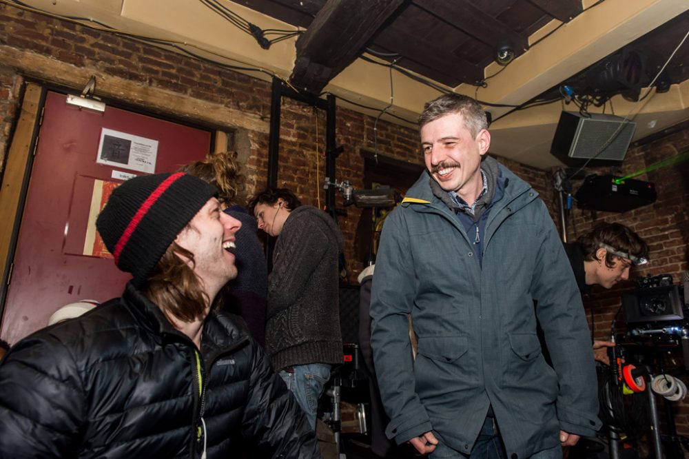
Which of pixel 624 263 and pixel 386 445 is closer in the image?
pixel 386 445

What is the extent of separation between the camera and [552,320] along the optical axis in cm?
170

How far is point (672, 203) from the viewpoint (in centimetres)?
546

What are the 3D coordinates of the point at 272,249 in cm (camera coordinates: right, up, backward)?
(-67, -19, -412)

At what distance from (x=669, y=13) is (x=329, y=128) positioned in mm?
3040

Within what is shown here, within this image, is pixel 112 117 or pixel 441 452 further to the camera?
pixel 112 117

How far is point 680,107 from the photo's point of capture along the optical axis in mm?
5078

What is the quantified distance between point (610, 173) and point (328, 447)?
214 inches

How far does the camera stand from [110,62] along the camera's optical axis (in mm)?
3691

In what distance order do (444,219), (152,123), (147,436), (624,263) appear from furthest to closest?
(152,123) → (624,263) → (444,219) → (147,436)

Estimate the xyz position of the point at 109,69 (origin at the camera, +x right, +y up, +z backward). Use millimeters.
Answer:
(-1937, 1323, -3674)

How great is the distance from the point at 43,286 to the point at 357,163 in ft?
10.1

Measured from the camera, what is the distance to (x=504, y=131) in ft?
18.0

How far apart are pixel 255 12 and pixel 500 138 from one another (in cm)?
330

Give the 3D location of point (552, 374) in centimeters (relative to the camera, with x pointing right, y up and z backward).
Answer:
(75, -52, -161)

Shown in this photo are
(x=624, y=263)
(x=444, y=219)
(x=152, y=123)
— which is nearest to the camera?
(x=444, y=219)

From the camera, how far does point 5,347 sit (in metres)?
2.95

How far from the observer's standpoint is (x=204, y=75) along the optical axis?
162 inches

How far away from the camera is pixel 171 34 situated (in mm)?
3789

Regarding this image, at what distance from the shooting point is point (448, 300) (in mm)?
1658

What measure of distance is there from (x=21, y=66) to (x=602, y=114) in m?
5.57

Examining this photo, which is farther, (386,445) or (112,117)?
(112,117)

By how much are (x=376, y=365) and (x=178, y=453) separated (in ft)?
2.49
